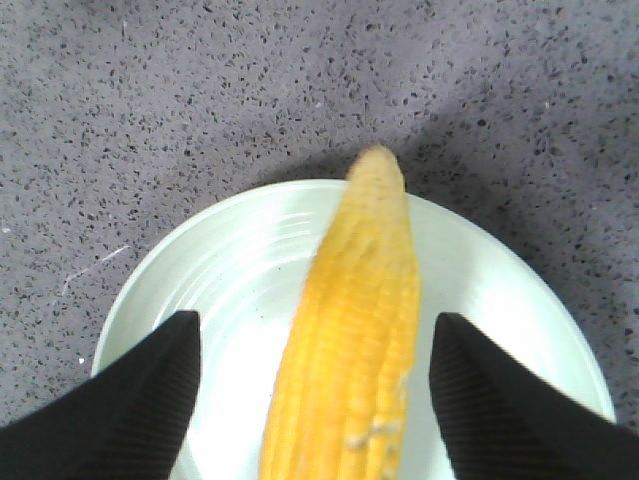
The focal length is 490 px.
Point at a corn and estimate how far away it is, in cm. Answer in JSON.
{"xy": [335, 420], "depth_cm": 12.5}
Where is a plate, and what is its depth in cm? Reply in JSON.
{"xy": [234, 264], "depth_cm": 20.2}
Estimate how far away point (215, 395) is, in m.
0.214
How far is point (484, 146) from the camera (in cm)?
18.9
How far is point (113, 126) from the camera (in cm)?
22.4
